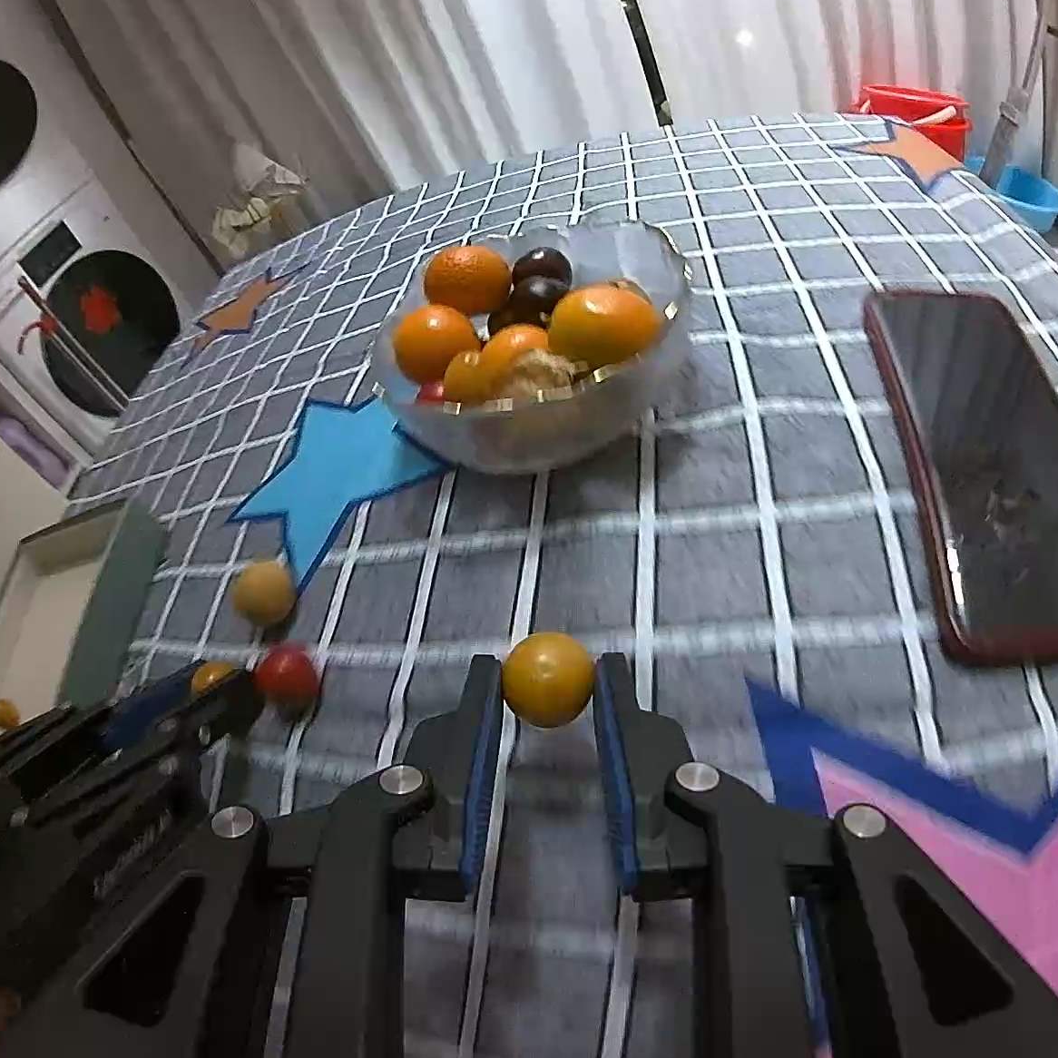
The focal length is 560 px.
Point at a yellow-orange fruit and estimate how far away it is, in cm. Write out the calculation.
Location: (547, 678)
Endpoints: (548, 631), (548, 729)
Size in pixels = 729 - 631 = 98 px
Real size: about 2.1 cm
Depth = focal length * real size / size in pixels = 560 * 2.1 / 98 = 12.0 cm
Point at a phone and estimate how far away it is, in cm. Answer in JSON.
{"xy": [999, 476], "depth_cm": 13.6}
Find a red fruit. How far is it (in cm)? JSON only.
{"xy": [287, 673], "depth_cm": 16.9}
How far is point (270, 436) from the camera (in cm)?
28.8
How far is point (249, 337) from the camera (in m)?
0.396
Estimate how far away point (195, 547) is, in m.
0.256
